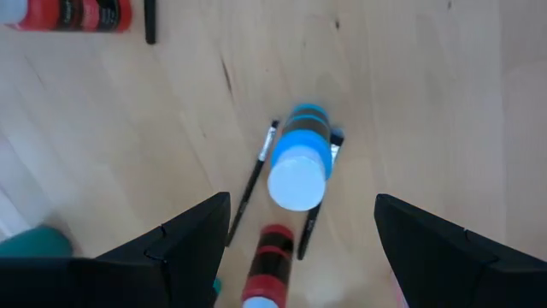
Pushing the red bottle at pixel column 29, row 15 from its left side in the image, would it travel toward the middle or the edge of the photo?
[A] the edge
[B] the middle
B

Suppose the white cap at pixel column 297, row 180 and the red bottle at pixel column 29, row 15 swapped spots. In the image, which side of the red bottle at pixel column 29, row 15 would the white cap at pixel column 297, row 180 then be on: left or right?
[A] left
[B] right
A

